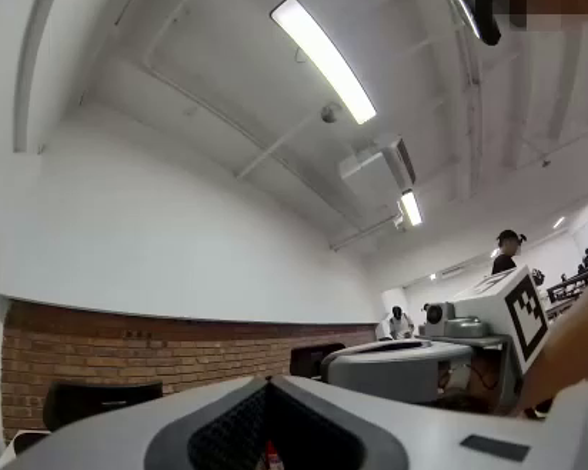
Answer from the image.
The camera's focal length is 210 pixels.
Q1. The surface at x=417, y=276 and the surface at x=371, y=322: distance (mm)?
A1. Somewhere around 1495 millimeters.

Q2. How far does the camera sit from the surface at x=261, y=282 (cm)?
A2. That's 224.2 centimeters.

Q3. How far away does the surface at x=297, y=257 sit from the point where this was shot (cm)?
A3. About 303.3 centimeters.

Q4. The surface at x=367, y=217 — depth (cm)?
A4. Around 424.2 centimeters.

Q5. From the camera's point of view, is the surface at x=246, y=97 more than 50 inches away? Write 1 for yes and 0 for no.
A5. 1

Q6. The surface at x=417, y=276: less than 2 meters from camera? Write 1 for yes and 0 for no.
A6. 0

